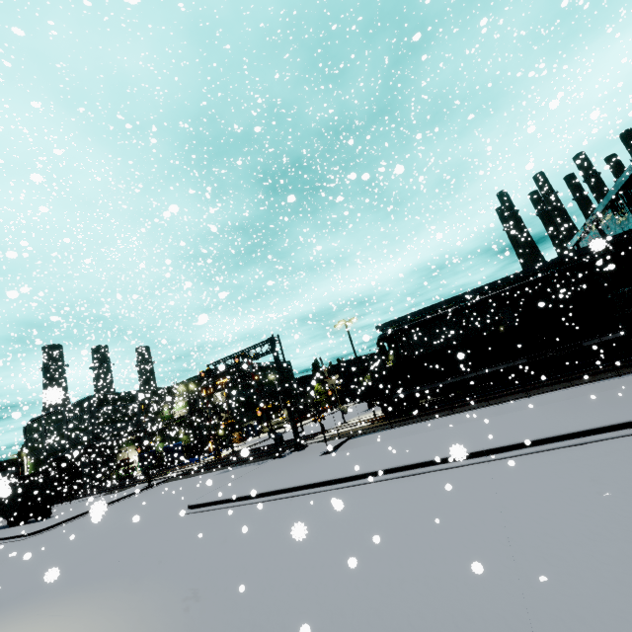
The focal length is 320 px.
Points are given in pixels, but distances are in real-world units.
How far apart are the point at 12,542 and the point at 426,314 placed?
148ft

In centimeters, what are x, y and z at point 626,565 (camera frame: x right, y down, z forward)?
(423, 340, 430)

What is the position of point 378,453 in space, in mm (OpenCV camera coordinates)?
(2853, 6267, 14375)

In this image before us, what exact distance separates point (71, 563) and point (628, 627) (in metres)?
17.3

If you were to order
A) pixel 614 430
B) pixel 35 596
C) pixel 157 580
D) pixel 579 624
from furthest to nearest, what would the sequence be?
pixel 35 596 → pixel 614 430 → pixel 157 580 → pixel 579 624

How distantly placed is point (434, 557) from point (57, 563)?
1609cm

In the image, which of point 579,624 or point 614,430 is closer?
point 579,624

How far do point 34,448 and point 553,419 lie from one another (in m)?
85.1

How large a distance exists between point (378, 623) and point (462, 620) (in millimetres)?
1184

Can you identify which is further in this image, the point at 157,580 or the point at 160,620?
the point at 157,580

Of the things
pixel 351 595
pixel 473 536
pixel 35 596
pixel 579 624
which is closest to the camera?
pixel 579 624

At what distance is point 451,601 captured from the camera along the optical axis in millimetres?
4586

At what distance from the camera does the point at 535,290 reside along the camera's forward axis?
37.3m

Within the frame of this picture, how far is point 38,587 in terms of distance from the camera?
10.9 metres

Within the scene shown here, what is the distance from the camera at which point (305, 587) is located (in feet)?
20.0

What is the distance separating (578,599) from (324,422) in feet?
151

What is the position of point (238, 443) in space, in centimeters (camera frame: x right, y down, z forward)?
(-1371, 2262, 5591)

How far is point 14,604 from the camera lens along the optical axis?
988cm

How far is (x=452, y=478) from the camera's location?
9414 mm

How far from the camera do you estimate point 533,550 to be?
5.17 meters

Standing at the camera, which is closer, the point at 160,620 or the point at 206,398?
the point at 160,620

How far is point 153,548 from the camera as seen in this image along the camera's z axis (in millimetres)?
11344

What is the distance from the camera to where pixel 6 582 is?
1271 cm
